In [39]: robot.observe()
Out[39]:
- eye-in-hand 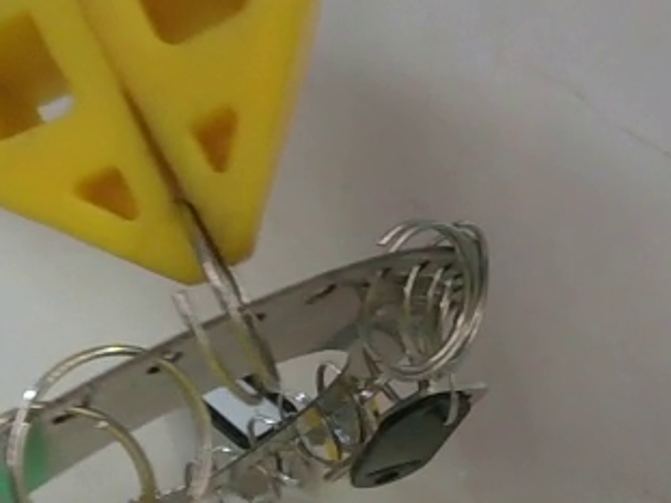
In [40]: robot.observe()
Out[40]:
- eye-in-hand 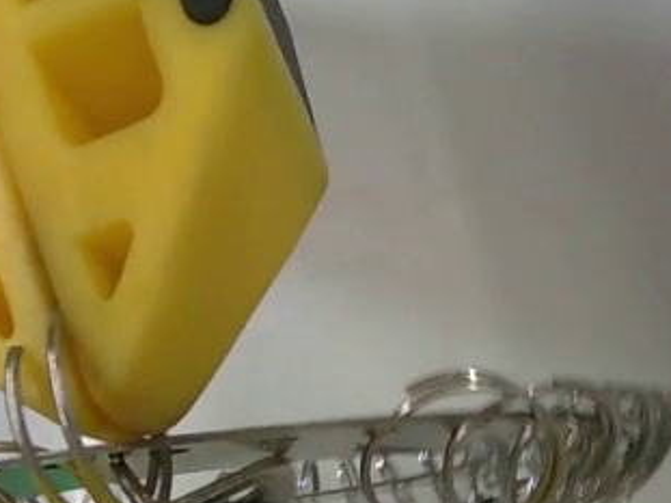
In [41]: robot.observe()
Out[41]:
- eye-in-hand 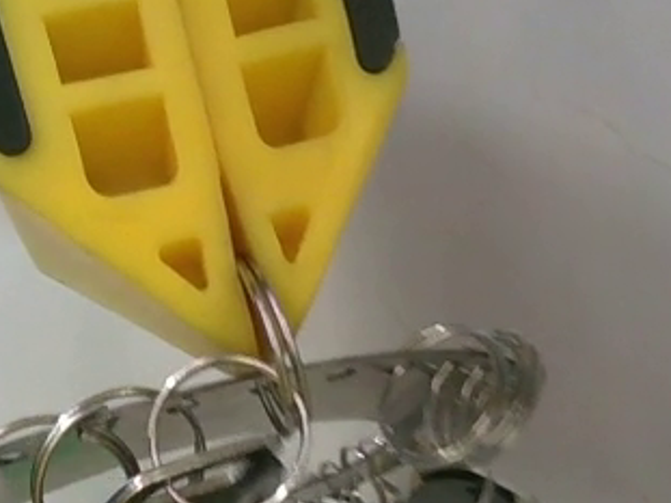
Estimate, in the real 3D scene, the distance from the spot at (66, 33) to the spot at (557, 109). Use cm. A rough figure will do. approx. 34 cm
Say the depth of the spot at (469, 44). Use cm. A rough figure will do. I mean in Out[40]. approx. 34 cm
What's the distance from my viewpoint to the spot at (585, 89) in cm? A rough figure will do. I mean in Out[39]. approx. 38 cm
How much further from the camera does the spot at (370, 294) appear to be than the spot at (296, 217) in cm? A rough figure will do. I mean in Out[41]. approx. 24 cm
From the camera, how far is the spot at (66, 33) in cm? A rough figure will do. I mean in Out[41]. approx. 9 cm
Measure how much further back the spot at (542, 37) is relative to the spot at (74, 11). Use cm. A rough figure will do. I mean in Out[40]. approx. 26 cm
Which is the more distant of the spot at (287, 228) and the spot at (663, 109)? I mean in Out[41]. the spot at (663, 109)
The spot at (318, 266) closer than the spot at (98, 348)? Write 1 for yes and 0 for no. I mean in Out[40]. 0
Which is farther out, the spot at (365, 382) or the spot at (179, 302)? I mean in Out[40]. the spot at (365, 382)
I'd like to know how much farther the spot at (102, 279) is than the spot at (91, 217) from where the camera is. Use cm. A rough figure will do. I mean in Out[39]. approx. 19 cm
